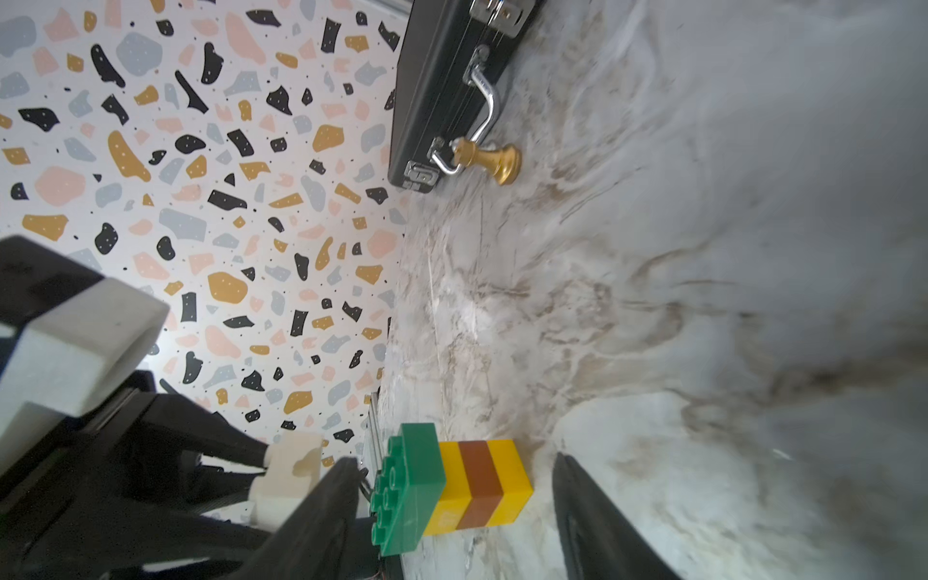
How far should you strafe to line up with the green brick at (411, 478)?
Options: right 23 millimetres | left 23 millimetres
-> left 23 millimetres
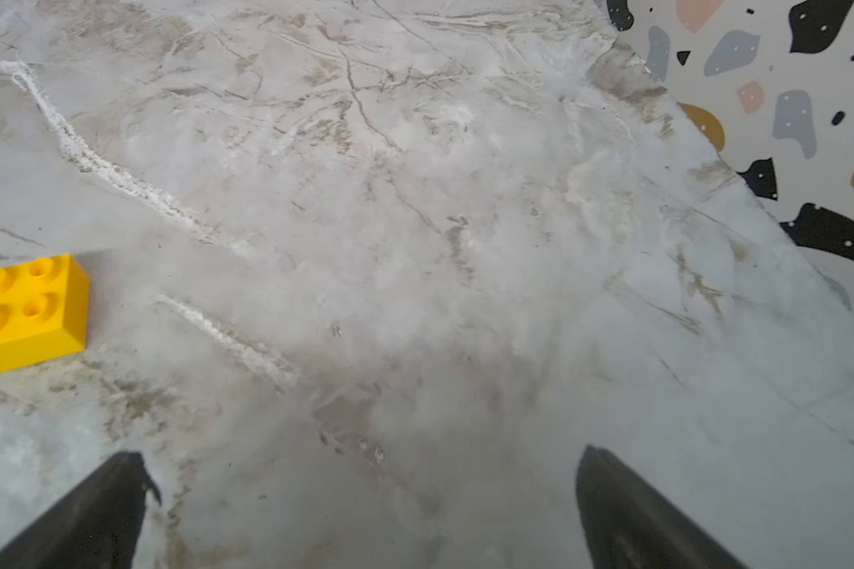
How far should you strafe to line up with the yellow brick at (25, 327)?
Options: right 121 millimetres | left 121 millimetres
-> left 121 millimetres
